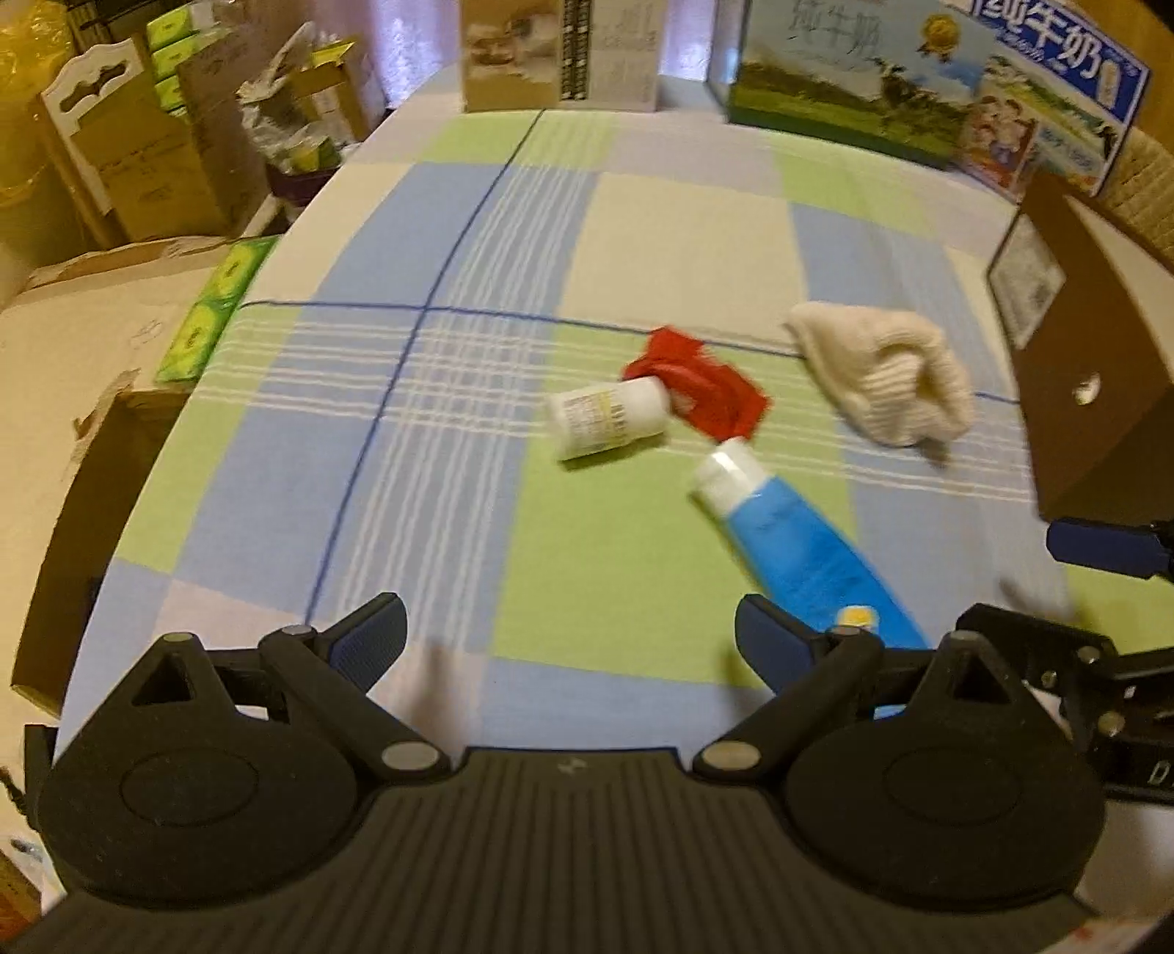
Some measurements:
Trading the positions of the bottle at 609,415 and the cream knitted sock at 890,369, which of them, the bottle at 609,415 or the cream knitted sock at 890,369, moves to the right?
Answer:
the bottle
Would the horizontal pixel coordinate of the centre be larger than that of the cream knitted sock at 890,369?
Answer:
no
